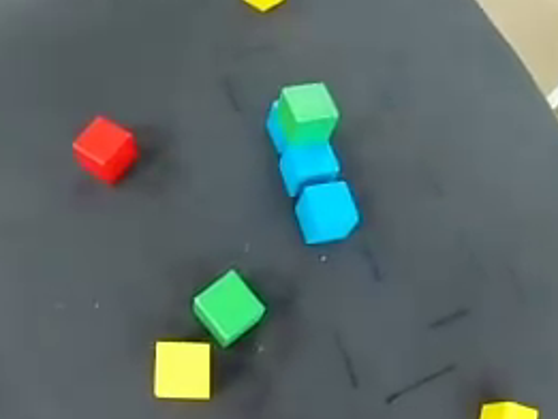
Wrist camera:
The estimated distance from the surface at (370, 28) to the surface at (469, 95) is 11.7 centimetres.
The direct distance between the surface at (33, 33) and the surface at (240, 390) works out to 37.0 centimetres.
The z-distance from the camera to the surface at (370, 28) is 42.7 centimetres.
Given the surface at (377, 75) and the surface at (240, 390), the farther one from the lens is the surface at (377, 75).
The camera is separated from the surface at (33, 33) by 36.3 centimetres.
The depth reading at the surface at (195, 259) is 29.1 centimetres.
